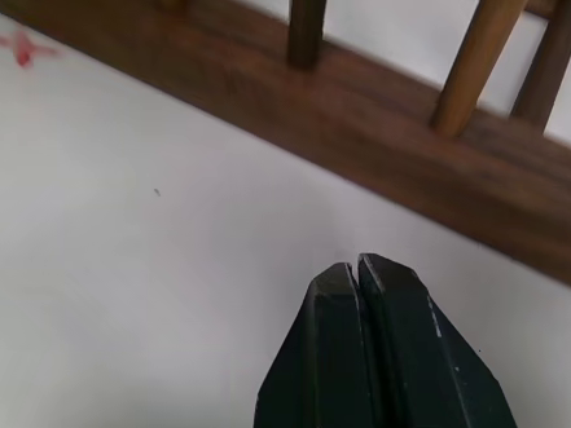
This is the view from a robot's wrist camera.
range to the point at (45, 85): 15.4cm
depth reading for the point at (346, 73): 13.5cm
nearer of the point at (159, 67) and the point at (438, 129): the point at (438, 129)
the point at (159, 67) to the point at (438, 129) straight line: 7.9cm
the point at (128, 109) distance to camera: 15.0cm
